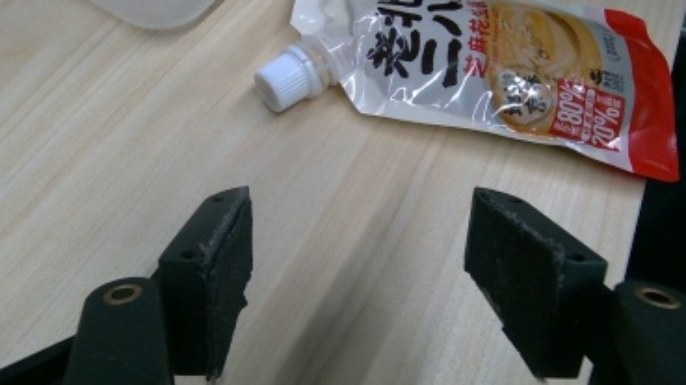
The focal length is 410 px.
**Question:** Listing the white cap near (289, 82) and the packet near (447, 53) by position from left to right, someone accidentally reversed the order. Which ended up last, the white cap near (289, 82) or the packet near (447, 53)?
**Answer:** the white cap

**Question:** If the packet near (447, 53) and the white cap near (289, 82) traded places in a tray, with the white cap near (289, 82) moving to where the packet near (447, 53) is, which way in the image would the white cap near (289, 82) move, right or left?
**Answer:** right

